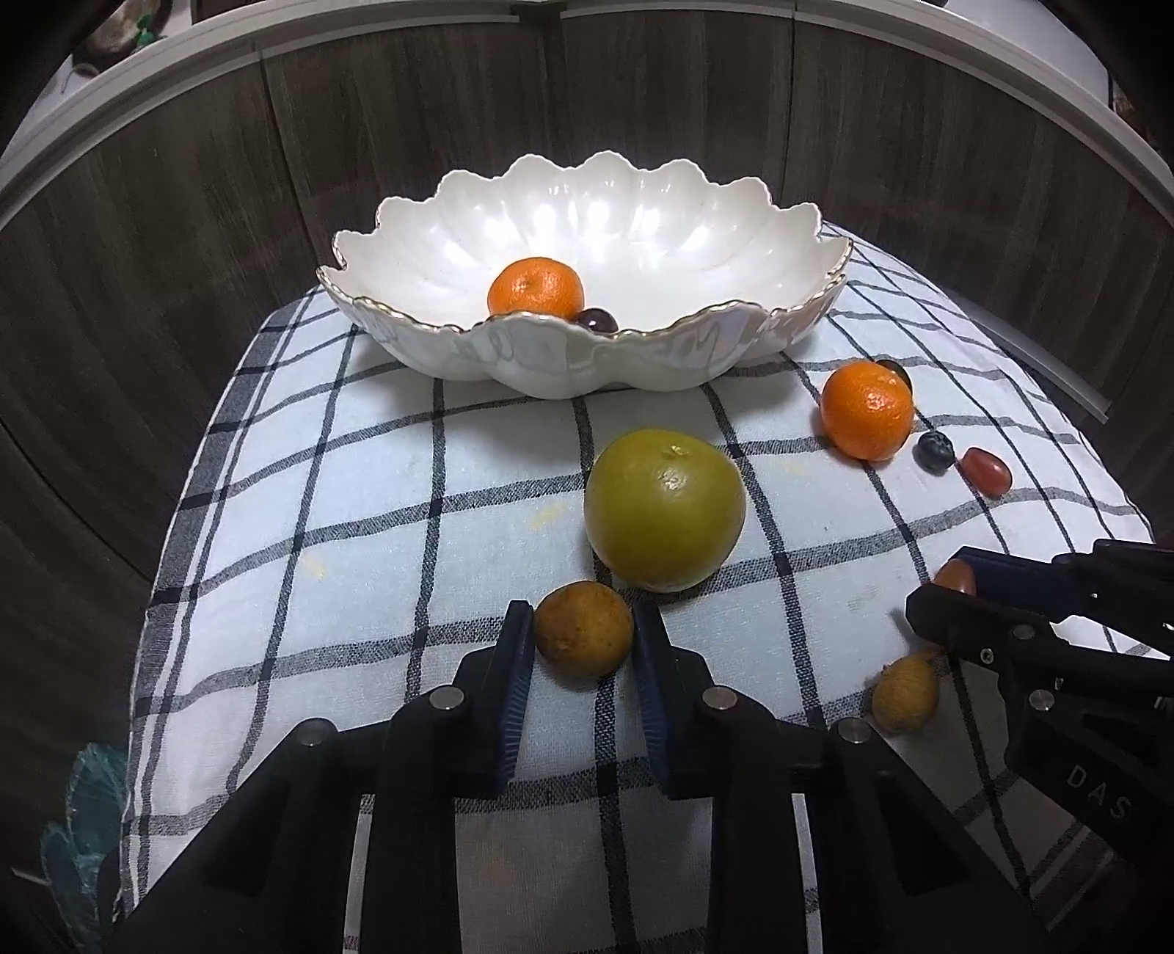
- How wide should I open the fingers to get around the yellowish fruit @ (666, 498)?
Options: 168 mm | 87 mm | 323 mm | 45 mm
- 45 mm
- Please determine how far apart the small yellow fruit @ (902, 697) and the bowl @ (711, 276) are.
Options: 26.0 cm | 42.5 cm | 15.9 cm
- 26.0 cm
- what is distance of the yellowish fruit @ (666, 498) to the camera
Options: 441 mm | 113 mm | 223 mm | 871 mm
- 113 mm
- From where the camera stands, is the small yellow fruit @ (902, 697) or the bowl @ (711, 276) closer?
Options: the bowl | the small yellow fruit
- the small yellow fruit
